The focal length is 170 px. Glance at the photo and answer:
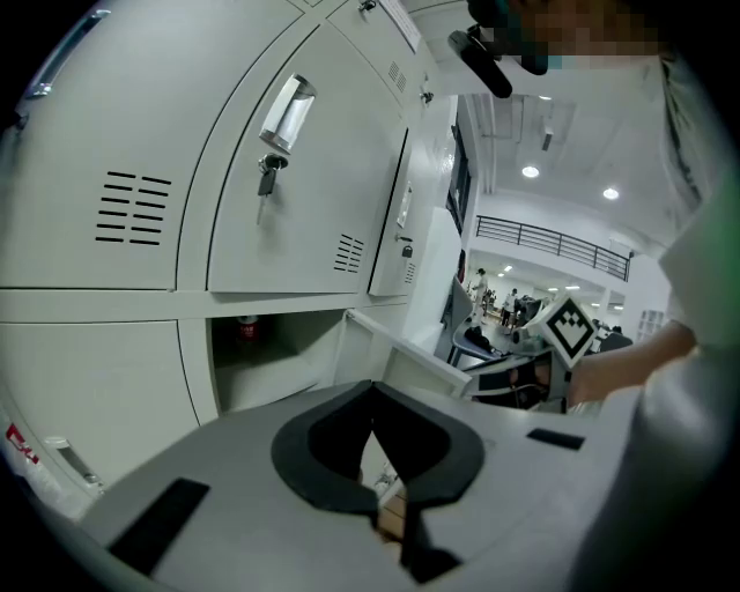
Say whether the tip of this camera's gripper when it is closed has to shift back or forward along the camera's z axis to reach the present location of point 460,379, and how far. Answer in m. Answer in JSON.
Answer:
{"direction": "forward", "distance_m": 0.074}

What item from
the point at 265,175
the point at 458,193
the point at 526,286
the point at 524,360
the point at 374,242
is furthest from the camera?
the point at 526,286

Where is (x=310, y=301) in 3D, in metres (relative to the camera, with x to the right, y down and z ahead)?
(-0.092, 0.009, 0.262)

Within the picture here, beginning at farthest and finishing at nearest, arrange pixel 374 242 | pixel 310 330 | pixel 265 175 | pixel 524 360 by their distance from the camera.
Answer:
pixel 310 330 → pixel 374 242 → pixel 524 360 → pixel 265 175

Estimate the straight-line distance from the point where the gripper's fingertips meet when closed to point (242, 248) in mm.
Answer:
180

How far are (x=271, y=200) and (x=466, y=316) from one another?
989 mm

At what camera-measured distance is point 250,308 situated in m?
0.188

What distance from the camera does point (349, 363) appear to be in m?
0.372

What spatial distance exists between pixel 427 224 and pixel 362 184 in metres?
0.359

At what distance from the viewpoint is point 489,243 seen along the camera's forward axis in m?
5.655

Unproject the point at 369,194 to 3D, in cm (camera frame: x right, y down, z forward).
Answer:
(0.0, -18.6, 29.6)

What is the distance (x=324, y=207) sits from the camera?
227 millimetres

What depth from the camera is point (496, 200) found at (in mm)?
5444

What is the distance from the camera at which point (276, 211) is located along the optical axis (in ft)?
0.569

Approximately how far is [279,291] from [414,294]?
51.5cm

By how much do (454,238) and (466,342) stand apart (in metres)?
0.645

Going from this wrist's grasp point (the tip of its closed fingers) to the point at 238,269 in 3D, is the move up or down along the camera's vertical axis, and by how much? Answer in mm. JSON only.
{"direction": "up", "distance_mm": 80}

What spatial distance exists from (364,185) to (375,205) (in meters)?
0.049

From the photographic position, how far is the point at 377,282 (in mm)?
378

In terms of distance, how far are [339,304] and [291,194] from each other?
0.198 m

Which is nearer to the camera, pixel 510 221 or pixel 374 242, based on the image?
pixel 374 242

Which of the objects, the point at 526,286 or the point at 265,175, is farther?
the point at 526,286

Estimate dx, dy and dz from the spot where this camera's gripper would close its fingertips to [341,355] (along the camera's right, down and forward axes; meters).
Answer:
(-0.071, 0.082, 0.267)

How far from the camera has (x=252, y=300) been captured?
0.619 feet

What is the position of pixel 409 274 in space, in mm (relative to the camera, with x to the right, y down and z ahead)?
(128, -66, 542)

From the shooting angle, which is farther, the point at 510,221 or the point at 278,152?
the point at 510,221

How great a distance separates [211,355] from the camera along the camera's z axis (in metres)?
0.166
